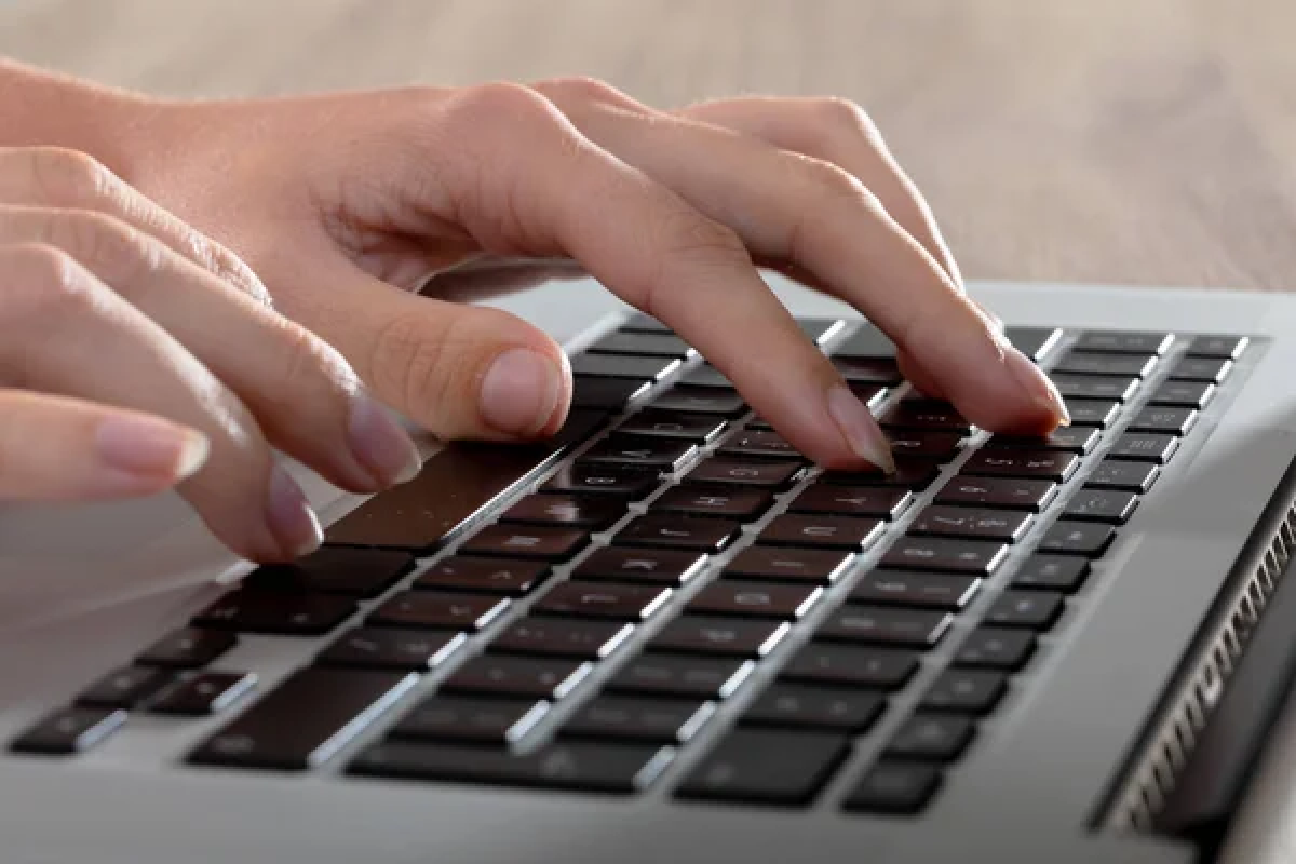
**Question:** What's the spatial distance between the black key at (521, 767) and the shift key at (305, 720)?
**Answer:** About 0.030m

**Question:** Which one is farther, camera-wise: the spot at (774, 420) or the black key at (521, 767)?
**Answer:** The spot at (774, 420)

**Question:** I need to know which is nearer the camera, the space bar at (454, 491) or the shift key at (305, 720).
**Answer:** The shift key

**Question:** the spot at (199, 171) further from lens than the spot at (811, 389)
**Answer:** Yes

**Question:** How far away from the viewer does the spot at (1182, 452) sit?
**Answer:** About 0.469m

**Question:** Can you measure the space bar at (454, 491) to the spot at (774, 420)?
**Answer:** About 0.054m

